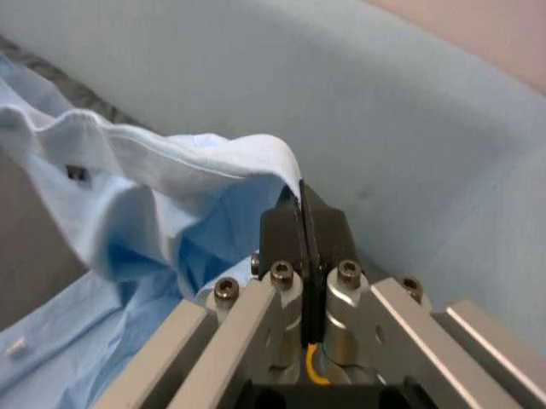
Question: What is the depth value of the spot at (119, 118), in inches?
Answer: Somewhere near 30.3 inches.

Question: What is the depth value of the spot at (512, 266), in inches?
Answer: Somewhere near 16.5 inches.

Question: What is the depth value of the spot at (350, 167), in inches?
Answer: Somewhere near 23.6 inches.

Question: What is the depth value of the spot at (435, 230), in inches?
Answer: Somewhere near 23.1 inches.

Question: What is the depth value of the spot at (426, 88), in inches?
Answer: Somewhere near 18.9 inches.

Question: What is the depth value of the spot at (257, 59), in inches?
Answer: Somewhere near 22.4 inches.

